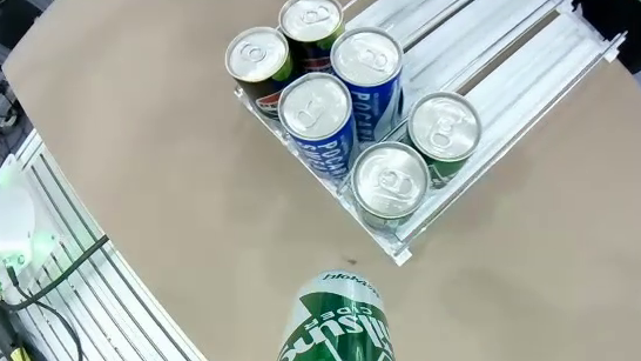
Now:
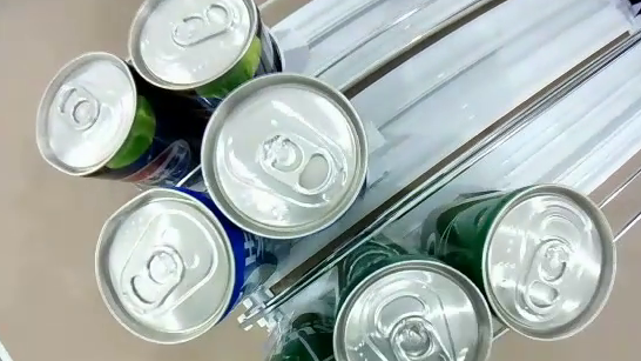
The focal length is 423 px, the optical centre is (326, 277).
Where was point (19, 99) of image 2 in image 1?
[151, 89]
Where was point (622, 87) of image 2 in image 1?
[554, 43]
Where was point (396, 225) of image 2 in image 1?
hidden
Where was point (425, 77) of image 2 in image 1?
[427, 53]
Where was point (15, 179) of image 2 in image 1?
[151, 141]
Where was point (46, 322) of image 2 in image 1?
[175, 239]
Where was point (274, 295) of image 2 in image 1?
hidden
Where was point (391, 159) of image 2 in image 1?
[414, 100]
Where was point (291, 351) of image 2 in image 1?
moved
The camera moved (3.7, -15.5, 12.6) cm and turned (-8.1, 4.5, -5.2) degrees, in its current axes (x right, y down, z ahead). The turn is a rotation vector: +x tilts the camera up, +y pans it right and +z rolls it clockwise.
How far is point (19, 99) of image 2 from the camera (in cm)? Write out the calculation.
Match in image 1: (151, 89)
Lens distortion: too large to triangulate
Depth by eye ≈ 26.5 cm
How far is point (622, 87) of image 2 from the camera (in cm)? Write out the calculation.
Match in image 1: (554, 43)
Lens distortion: too large to triangulate
Depth by eye ≈ 23.4 cm
